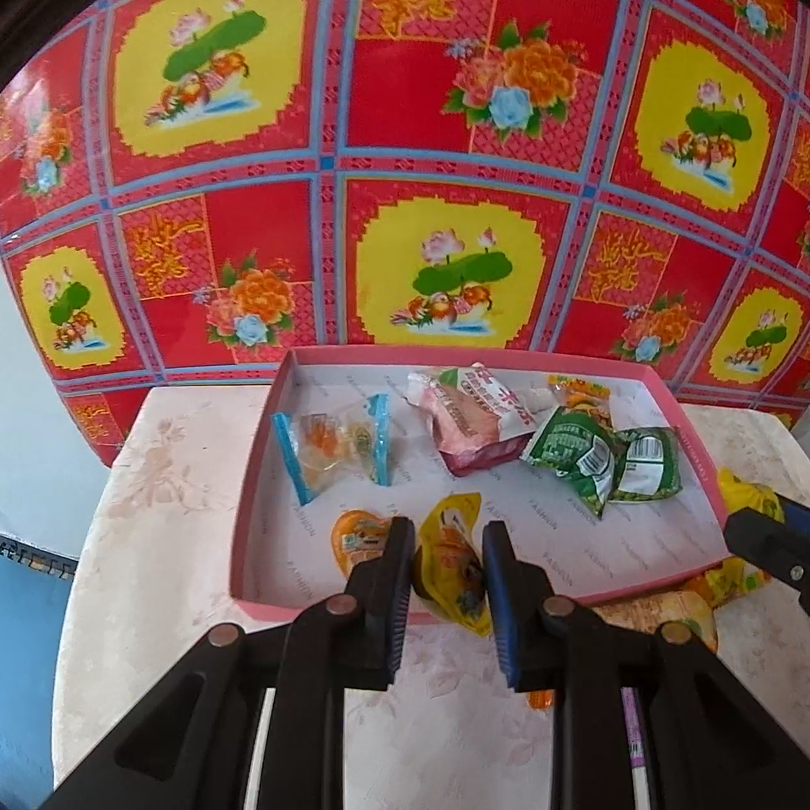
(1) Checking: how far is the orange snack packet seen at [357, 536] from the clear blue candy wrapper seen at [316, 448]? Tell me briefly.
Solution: 51 mm
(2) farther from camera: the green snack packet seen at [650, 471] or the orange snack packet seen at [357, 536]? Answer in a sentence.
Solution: The green snack packet is the more distant one.
